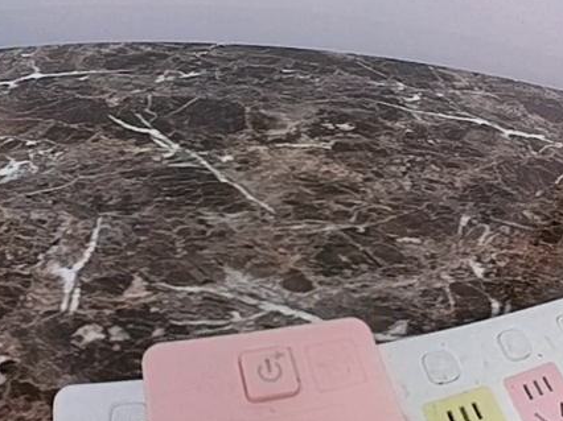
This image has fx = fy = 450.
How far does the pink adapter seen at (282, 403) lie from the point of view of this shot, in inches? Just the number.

3.8

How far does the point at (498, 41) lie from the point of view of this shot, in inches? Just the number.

20.4

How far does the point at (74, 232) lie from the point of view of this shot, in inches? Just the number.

9.8

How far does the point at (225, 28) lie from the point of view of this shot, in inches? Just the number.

19.6

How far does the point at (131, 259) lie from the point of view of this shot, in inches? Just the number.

9.5

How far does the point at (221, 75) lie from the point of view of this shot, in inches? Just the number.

16.5

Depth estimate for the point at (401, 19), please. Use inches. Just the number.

19.7

